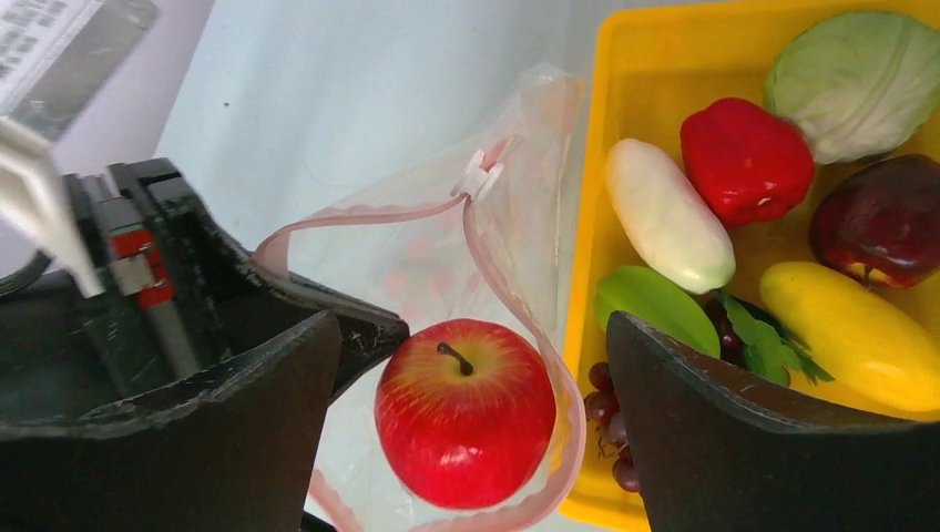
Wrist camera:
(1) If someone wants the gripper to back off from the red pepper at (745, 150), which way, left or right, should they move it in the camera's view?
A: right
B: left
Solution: B
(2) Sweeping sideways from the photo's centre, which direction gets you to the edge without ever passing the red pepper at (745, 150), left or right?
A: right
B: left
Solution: B
